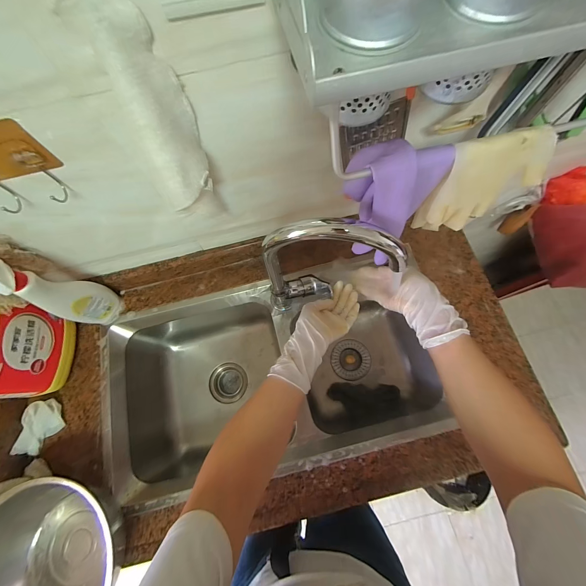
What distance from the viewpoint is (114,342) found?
2.004 feet

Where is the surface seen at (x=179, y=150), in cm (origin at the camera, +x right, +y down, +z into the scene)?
(-12.4, -15.6, 28.9)

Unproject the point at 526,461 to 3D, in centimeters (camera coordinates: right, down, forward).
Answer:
(25.4, 18.3, 28.7)

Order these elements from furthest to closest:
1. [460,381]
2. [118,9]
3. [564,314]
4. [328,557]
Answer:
1. [564,314]
2. [328,557]
3. [460,381]
4. [118,9]

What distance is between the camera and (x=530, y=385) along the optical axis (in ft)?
1.744

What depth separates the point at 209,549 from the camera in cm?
24.3

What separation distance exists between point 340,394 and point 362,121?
65.2 centimetres

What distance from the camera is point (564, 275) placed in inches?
30.41

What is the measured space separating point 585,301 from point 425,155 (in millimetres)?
1784

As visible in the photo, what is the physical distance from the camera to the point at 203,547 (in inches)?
9.55

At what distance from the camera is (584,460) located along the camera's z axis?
3.928 feet

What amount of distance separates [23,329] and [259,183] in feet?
1.648

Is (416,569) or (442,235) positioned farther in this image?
(416,569)

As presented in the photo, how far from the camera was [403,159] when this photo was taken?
24.1 cm

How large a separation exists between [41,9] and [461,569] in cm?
184.8

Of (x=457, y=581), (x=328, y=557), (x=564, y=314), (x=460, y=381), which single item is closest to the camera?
(x=460, y=381)

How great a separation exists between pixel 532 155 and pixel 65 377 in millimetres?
841

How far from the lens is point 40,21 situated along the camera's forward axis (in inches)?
8.29

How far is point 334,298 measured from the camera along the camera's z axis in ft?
1.678

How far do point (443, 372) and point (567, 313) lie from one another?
5.002 ft

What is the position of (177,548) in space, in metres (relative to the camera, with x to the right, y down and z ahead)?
(-0.105, 0.232, 0.240)

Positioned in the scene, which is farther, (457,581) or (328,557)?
(457,581)

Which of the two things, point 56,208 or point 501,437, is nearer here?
point 501,437
